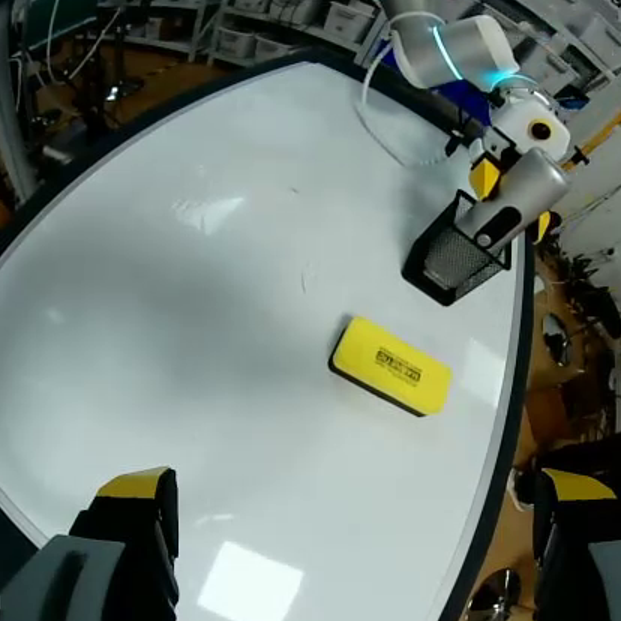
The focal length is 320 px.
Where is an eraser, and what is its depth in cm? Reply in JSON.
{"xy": [390, 366], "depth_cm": 27.3}
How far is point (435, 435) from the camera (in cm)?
29.4
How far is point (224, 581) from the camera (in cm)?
17.5
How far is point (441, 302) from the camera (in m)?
0.35
